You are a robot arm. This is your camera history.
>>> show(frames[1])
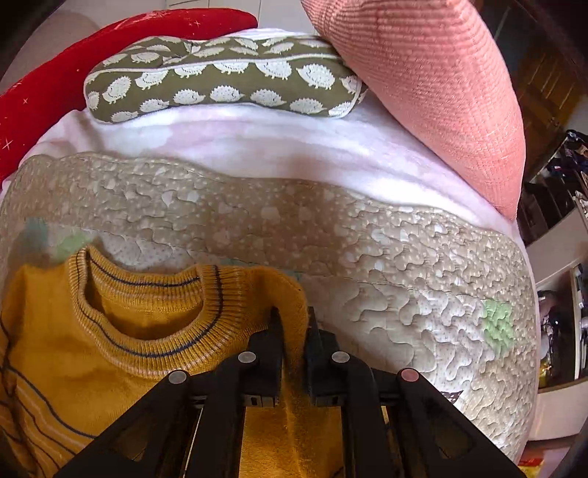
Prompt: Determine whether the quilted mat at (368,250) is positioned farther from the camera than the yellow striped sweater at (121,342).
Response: yes

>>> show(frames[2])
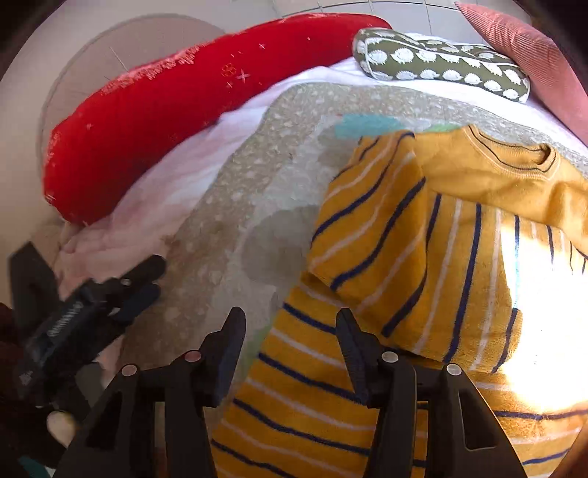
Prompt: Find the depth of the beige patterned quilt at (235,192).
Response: It's about 10.0 inches away.

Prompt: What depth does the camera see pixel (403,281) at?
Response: 4.7 inches, roughly.

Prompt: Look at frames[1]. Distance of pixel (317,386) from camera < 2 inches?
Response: no

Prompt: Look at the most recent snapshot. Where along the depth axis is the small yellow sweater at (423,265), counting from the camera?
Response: Roughly 4.6 inches from the viewpoint.

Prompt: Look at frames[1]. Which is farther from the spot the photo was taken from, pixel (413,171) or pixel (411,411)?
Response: Pixel (413,171) is further away.

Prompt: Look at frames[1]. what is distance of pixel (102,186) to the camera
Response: Depth: 6.2 inches.

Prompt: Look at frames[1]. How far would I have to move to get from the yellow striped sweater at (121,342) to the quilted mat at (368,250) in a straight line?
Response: Close to 7.3 inches.

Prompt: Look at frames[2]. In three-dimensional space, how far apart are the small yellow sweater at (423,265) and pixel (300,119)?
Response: Somewhere around 11.2 inches.

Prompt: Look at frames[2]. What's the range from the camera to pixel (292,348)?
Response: Maybe 5.7 inches.

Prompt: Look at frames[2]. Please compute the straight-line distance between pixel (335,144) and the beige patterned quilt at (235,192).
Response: Roughly 5.2 inches in a straight line.

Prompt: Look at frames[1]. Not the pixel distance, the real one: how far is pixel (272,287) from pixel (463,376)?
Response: Estimated: 6.6 inches.

